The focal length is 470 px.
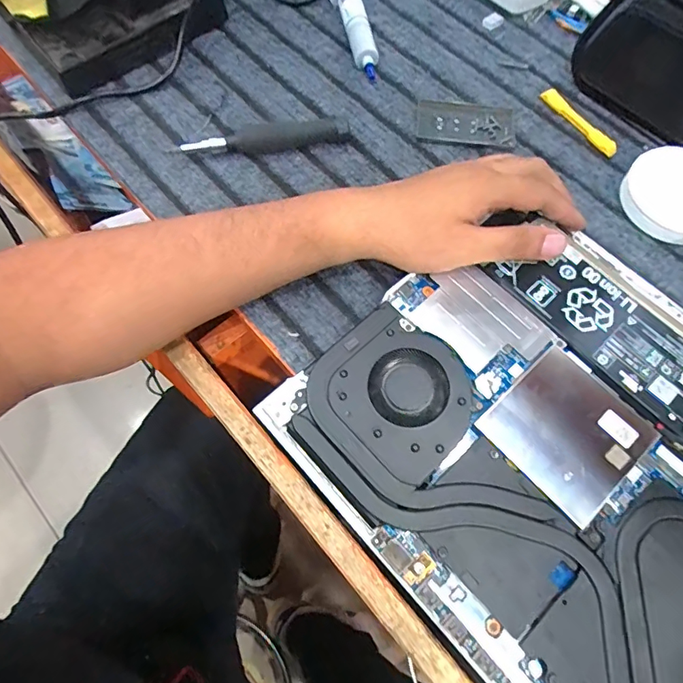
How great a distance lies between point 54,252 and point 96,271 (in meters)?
0.03

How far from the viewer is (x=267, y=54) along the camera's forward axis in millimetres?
419

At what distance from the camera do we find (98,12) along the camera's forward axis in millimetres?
402

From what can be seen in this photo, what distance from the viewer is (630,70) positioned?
1.256 ft

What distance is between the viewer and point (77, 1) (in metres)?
0.39

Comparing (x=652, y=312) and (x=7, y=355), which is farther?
(x=652, y=312)

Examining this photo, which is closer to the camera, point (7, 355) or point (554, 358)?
point (7, 355)

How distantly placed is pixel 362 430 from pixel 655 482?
0.555ft

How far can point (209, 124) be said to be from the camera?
0.39 metres

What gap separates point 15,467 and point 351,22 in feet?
3.51

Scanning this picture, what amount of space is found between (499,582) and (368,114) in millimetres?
358

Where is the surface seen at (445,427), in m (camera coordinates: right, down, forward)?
(0.061, 0.050, 0.276)

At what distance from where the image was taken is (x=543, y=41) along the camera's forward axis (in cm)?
43.5

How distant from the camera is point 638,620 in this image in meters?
0.24

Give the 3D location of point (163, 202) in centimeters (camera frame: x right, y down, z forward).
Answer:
(-13.9, -10.9, 36.9)

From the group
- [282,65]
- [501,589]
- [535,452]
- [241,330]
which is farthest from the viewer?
[282,65]

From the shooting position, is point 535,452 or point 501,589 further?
point 535,452

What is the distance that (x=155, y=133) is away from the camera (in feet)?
1.30

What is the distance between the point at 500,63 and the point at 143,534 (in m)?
0.56

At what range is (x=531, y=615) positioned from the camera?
0.24m

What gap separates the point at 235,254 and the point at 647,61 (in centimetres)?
35.9

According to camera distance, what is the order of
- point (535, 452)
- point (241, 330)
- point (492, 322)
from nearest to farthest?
point (535, 452) < point (492, 322) < point (241, 330)

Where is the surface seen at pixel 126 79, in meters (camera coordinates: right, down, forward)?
(-0.186, -0.226, 0.407)
